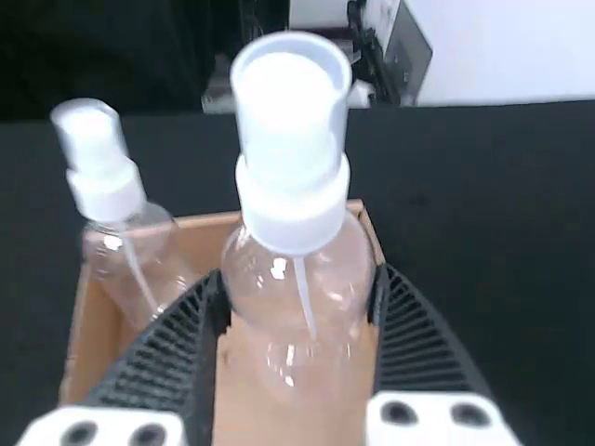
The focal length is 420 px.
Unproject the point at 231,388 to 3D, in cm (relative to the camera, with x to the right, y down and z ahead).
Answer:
(-3.4, 9.4, 23.4)

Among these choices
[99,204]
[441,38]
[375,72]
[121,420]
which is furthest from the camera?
[375,72]

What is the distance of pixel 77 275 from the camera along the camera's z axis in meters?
0.27

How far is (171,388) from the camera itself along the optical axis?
8.8cm

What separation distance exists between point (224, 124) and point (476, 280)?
0.22 meters

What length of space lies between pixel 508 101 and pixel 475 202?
12.0 centimetres

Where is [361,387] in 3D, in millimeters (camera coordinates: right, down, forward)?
(39, 95, 236)

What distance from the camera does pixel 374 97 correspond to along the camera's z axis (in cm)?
125.4

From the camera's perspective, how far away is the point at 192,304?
0.12 m

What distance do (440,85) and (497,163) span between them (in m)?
0.68

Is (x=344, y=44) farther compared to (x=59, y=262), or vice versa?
(x=344, y=44)

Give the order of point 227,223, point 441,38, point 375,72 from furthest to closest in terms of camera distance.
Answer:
point 375,72 > point 441,38 > point 227,223

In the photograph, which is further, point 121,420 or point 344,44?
point 344,44

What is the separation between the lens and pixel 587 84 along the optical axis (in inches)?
21.06

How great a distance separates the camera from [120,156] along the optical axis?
0.15 meters

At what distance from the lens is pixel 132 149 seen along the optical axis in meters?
0.33

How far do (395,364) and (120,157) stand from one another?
0.390 ft

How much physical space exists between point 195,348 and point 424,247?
0.22m

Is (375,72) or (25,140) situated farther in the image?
(375,72)

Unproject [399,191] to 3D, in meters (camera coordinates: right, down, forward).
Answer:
(0.079, -0.020, 0.311)

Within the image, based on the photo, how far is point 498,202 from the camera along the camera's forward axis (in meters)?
0.31

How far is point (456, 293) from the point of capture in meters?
0.27

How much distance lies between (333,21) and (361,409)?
1.60m
